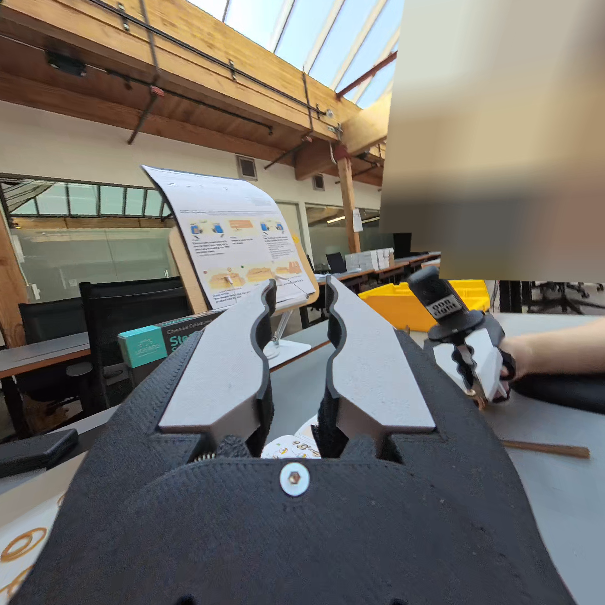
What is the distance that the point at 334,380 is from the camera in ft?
0.246

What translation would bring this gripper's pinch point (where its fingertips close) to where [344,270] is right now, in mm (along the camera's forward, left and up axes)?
(4333, -750, 545)

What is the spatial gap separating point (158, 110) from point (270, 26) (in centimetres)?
197.7

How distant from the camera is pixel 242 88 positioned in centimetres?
332.3

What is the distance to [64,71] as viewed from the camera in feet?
8.551

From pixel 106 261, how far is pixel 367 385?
178.04 inches

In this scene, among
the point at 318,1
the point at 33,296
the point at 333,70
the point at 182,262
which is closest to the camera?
the point at 182,262

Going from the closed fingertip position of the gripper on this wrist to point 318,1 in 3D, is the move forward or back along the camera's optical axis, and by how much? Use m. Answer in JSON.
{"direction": "forward", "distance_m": 3.392}

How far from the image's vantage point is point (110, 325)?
3.689 ft

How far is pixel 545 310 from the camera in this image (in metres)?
2.785

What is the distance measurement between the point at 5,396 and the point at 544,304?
457.9 centimetres

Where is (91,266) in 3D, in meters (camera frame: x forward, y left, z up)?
(3.469, 2.888, 0.493)

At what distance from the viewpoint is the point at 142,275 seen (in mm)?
3795

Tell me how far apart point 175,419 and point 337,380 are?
0.146 ft

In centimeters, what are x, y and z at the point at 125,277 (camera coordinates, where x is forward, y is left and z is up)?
(366.0, 255.1, 36.1)

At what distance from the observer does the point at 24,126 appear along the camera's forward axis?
282.2cm

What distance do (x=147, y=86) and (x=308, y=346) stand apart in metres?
4.106

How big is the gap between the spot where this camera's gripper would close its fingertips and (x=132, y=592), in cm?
13.1

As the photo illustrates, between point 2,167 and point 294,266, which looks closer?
point 294,266

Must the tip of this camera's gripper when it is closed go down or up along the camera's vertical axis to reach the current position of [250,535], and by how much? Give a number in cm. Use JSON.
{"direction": "down", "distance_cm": 5.4}

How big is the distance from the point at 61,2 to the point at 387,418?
3812 millimetres

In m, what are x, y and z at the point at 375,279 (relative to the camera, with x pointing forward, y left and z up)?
(3.656, -1.046, 0.329)

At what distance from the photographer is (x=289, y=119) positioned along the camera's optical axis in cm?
389.9

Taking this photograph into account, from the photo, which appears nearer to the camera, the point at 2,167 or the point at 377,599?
the point at 377,599

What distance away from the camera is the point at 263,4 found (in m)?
3.301

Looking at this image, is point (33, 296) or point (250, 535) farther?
point (33, 296)

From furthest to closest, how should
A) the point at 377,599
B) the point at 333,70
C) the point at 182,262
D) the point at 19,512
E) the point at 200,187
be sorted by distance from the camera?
the point at 333,70 > the point at 200,187 > the point at 182,262 > the point at 19,512 > the point at 377,599
